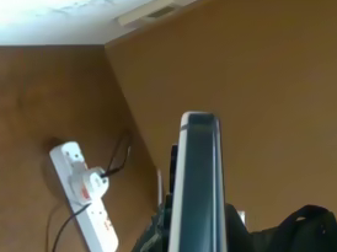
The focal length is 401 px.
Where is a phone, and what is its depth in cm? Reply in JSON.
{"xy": [197, 199], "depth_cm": 7.7}
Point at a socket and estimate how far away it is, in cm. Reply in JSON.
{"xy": [86, 211], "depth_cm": 66.3}
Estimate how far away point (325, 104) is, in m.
0.97
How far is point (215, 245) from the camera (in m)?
0.07
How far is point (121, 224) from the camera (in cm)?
79.8
